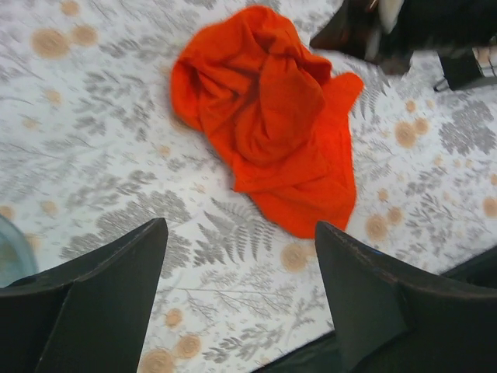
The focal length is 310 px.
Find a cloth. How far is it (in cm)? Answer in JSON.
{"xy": [266, 101], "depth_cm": 36.5}
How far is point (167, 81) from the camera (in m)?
0.40
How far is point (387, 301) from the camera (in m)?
0.07
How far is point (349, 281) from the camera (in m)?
0.10
